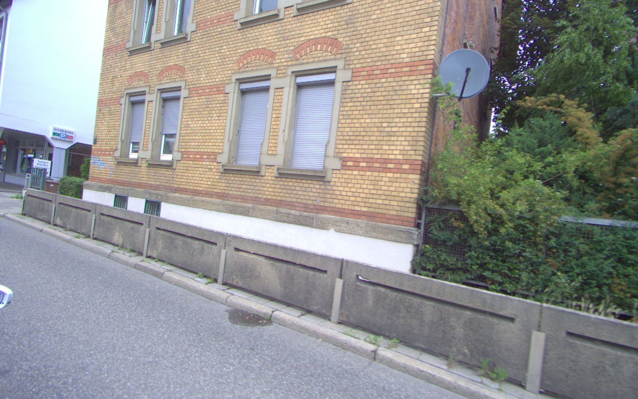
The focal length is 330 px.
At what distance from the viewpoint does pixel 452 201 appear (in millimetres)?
5312

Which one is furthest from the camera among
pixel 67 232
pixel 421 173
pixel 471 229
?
pixel 67 232

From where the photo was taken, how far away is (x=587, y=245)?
4.36 meters

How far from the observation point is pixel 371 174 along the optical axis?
5870 mm

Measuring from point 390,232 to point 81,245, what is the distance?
649 centimetres

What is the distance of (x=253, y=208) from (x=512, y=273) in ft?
16.3

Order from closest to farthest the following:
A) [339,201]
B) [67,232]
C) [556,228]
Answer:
[556,228] → [339,201] → [67,232]

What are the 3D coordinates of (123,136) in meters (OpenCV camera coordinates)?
(-6.20, -2.17, 10.30)

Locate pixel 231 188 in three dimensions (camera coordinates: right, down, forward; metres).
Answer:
(-2.09, -0.44, 7.67)

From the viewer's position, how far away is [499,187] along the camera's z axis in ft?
16.7

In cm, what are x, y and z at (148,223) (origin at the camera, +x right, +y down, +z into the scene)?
(-335, 29, 638)

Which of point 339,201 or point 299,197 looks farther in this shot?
point 299,197

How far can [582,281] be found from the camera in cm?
415

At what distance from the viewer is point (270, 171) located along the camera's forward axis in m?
7.07

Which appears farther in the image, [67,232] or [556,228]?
[67,232]

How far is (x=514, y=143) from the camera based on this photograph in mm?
5900

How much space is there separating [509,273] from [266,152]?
5026 millimetres

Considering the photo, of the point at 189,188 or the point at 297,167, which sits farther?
the point at 189,188

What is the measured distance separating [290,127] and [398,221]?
120 inches

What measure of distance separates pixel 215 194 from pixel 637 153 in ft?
24.9

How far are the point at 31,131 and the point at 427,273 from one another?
21727mm

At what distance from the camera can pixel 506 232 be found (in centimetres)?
465

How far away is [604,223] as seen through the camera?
4273mm
